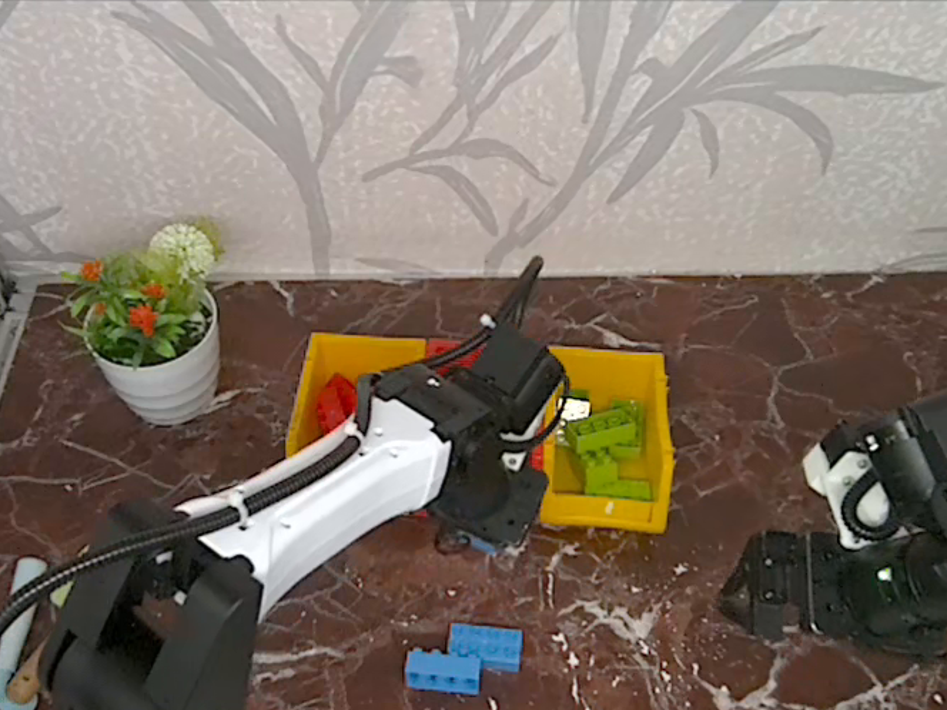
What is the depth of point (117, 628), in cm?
54.5
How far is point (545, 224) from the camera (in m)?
1.22
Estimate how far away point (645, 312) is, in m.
1.21
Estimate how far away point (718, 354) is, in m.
1.17
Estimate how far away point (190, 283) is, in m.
1.06
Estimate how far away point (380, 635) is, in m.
0.95
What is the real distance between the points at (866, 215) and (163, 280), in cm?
79.0
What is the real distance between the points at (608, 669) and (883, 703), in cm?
23.8
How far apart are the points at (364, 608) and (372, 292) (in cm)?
40.3
